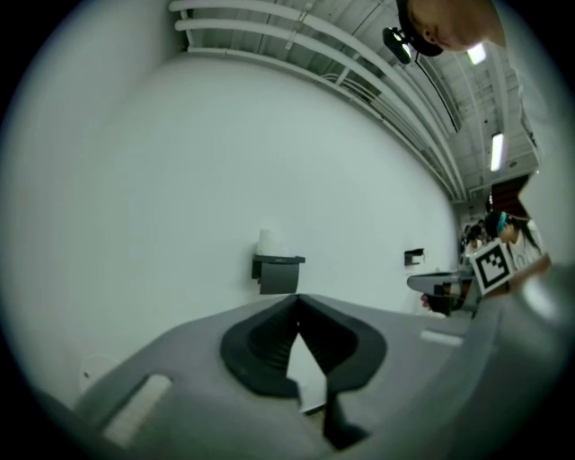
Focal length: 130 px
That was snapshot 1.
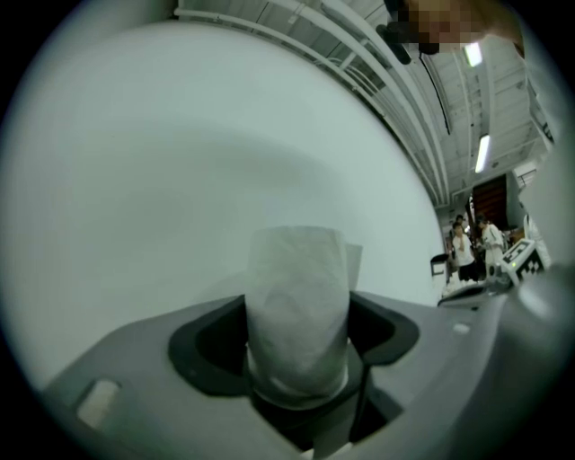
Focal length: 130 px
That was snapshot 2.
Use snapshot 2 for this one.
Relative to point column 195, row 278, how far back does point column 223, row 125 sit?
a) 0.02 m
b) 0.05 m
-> b)
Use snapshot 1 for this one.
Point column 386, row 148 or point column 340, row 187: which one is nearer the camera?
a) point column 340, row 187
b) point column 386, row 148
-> a)
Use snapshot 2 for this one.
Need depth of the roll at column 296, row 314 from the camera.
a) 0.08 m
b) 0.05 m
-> a)
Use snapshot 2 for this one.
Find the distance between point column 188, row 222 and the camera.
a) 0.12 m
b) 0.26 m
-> a)
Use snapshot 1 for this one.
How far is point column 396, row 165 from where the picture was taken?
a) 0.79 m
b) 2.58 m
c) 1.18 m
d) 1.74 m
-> c)
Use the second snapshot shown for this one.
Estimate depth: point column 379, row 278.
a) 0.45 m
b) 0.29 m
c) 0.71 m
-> b)
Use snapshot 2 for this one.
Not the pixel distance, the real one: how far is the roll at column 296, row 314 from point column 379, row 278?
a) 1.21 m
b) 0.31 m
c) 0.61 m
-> b)
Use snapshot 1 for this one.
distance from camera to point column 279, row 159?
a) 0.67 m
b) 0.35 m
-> a)
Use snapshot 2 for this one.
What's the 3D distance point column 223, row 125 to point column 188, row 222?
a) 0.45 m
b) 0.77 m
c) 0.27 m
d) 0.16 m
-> d)
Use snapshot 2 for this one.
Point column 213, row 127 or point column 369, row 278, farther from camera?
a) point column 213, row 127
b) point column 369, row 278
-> b)
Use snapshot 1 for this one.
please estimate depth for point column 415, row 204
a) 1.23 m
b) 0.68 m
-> a)
